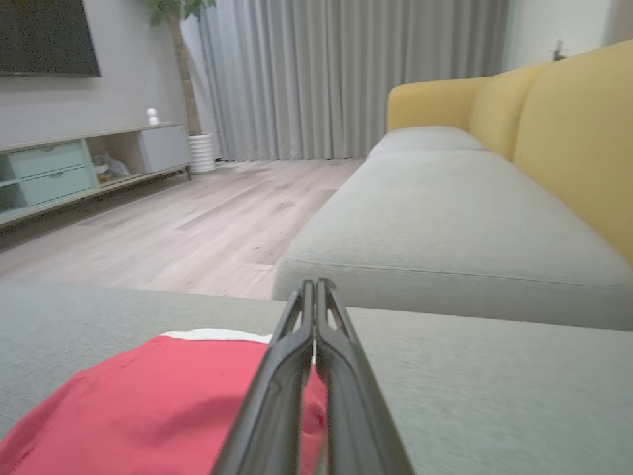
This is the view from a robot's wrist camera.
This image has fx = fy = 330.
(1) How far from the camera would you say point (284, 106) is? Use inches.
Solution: 139
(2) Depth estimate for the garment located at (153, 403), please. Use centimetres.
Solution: 15
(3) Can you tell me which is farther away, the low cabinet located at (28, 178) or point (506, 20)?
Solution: point (506, 20)
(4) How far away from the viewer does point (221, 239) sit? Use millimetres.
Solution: 1549
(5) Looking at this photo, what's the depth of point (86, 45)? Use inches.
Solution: 87
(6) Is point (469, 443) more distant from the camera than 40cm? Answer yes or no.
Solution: No.
